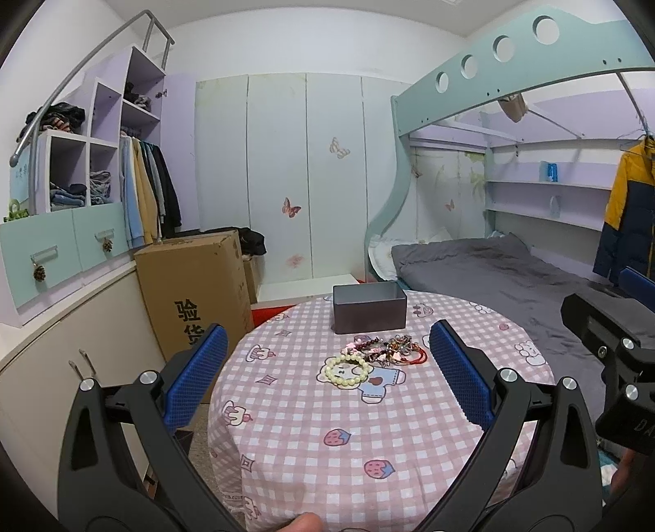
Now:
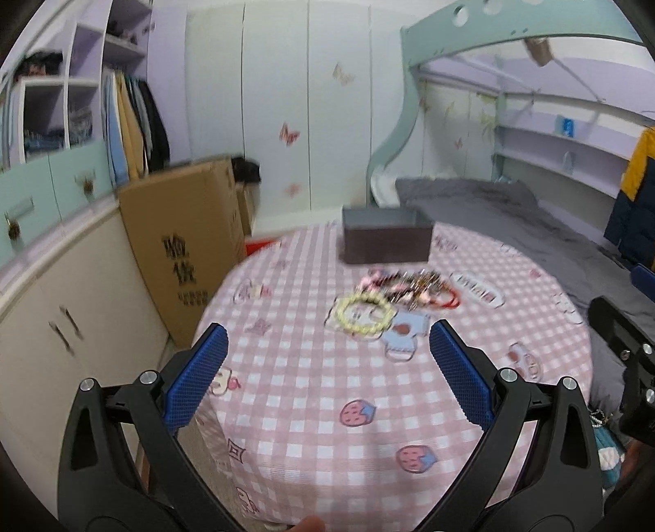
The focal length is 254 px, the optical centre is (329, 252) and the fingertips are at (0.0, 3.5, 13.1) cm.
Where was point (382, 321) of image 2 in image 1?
[360, 375]
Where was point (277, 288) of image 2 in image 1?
[280, 352]
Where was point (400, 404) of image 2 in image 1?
[370, 432]
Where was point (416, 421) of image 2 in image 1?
[381, 443]
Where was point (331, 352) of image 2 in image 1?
[320, 397]
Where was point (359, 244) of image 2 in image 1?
[346, 316]
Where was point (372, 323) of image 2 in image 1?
[352, 377]
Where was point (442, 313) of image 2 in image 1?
[410, 368]
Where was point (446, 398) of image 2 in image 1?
[406, 428]
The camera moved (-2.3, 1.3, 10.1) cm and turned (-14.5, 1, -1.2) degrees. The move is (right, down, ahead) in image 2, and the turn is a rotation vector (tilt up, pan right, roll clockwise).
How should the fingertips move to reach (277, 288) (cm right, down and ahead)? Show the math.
Same point in image 1: (280, 352)
Lens distortion: small
Corrected for the turn = (280, 352) rotated by (14.5, -1, 1.2) degrees = (277, 282)
Parallax in y = 282 - 288 = -6 px, too small to triangulate
Estimated depth ≈ 35.1 cm
Right of the camera ≈ -7.3 cm
Down from the camera ≈ 5.1 cm
Offset = (right, down, depth) - fingertips = (-7.3, 5.1, 35.1) - (0.0, 3.5, 13.1) = (-7.3, 1.6, 22.0) cm
Between the fingers? no
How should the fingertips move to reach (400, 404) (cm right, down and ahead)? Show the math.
Same point in image 1: (370, 432)
Lens distortion: too large to triangulate
Estimated depth ≈ 18.7 cm
Right of the camera ≈ 6.3 cm
Down from the camera ≈ 13.4 cm
Offset = (right, down, depth) - fingertips = (6.3, 13.4, 18.7) - (0.0, 3.5, 13.1) = (6.3, 9.9, 5.6) cm
Between the fingers? no
